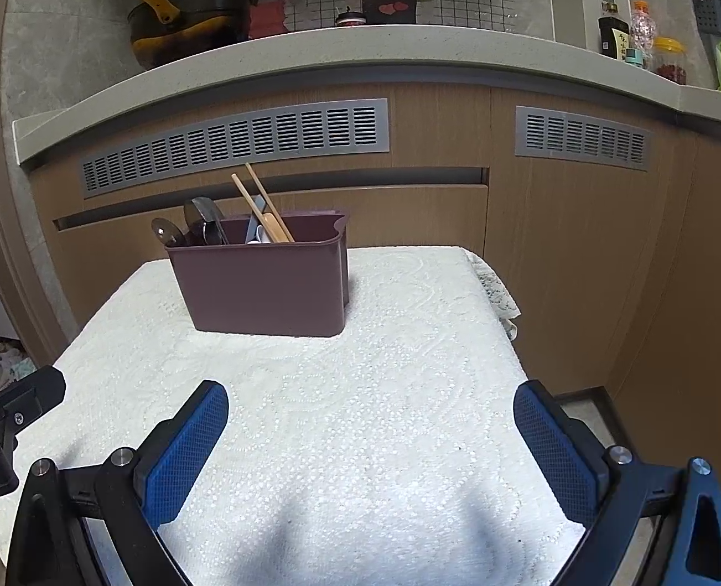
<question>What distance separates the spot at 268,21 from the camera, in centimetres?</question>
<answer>75.0 centimetres</answer>
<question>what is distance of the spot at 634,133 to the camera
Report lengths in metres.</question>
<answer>0.394 metres</answer>
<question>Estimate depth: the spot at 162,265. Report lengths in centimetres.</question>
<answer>51.5 centimetres</answer>
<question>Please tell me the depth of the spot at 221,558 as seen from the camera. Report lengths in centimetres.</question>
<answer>14.9 centimetres</answer>
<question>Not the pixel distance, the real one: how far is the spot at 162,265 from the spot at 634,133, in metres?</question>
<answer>0.849 metres</answer>
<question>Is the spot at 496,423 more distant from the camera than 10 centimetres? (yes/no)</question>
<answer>yes</answer>
